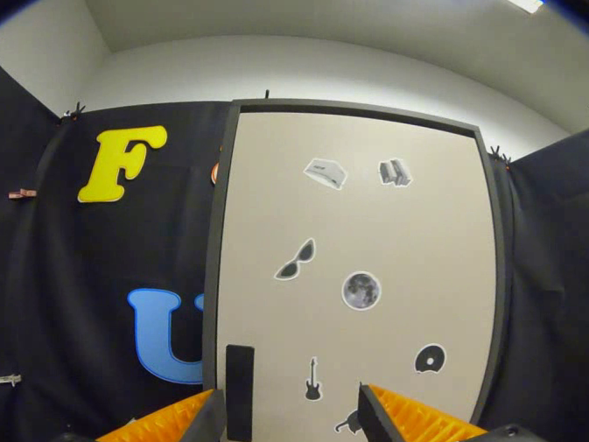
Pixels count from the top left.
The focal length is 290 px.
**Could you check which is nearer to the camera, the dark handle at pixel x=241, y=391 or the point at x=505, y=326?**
The dark handle at pixel x=241, y=391.

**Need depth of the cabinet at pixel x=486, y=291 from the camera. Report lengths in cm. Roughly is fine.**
Roughly 30 centimeters.

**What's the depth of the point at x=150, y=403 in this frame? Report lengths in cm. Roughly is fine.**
Roughly 59 centimeters.

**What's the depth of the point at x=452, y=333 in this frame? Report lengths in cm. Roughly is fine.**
Roughly 29 centimeters.

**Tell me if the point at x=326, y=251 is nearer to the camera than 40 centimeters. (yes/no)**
Yes.

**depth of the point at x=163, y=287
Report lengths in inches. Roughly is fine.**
Roughly 28 inches.

